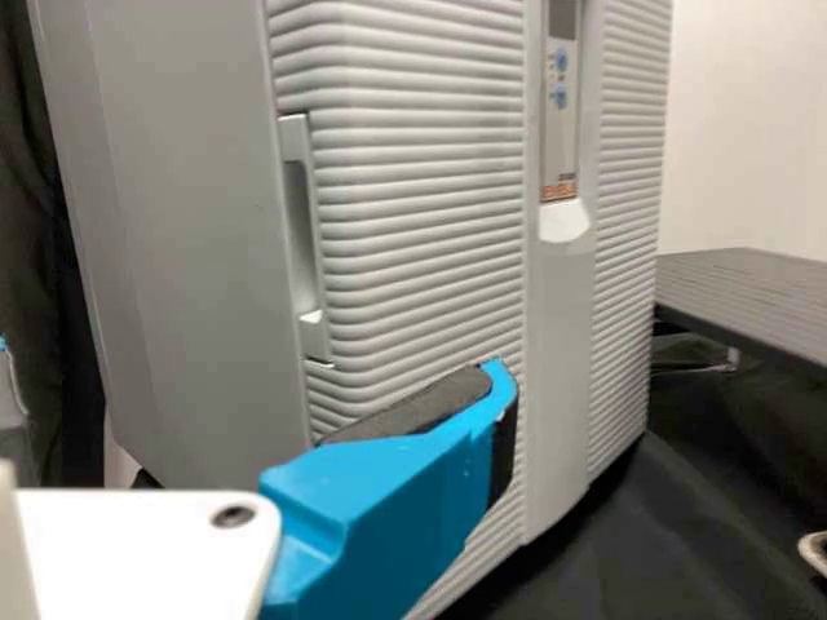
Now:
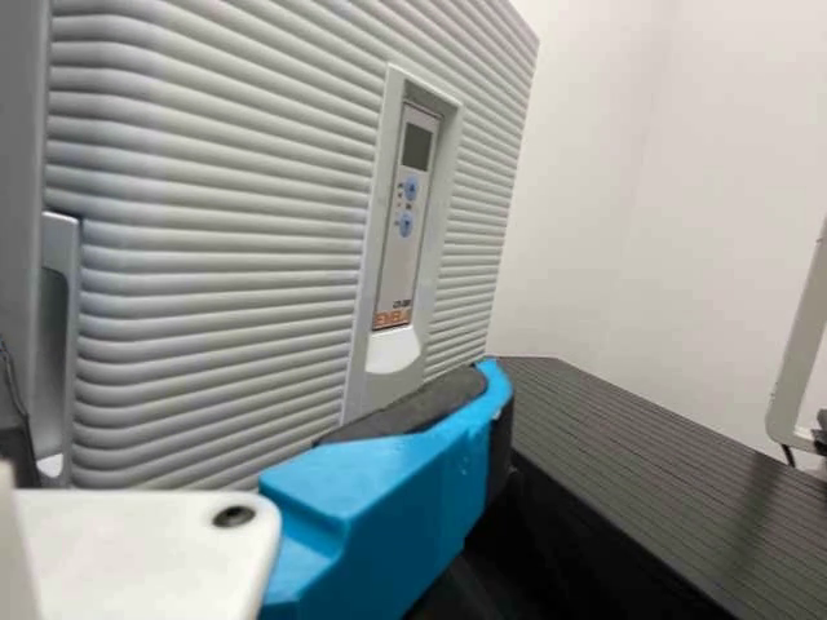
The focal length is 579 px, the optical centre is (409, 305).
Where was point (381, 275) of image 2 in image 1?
[543, 150]
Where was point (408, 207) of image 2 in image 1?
[561, 78]
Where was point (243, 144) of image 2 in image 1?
[414, 30]
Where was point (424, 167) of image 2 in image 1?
[572, 36]
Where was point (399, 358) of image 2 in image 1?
[570, 230]
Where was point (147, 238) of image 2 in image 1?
[356, 118]
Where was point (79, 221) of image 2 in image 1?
[306, 115]
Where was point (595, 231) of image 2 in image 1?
[772, 107]
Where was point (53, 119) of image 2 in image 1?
[275, 39]
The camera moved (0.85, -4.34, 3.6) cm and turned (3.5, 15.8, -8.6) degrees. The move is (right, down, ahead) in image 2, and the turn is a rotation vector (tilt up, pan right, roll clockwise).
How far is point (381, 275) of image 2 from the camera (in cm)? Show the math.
Same point in image 1: (543, 150)
Lens distortion: small
Corrected for the turn = (543, 150) rotated by (-3.5, -15.8, 8.6) degrees = (399, 200)
Disparity in y = 200 − 275 = -75 px
Pixels from centre = 200 − 305 = -105 px
Depth = (focal length × move down − pixels from centre × move ahead) / disparity = (579 × (-4.34) − (-105) × 3.6) / (-75) = (-2512.86 − (-378)) / (-75) = -2134.86 / (-75) = 28.5 cm
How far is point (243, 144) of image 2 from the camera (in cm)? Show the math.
Same point in image 1: (414, 30)
Lens distortion: small
Corrected for the turn = (414, 30) rotated by (-3.5, -15.8, 8.6) degrees = (293, 58)
Disparity in y = 58 − 144 = -86 px
Pixels from centre = 58 − 305 = -247 px
Depth = (focal length × move down − pixels from centre × move ahead) / disparity = (579 × (-4.34) − (-247) × 3.6) / (-86) = (-2512.86 − (-889.2)) / (-86) = -1623.66 / (-86) = 18.9 cm
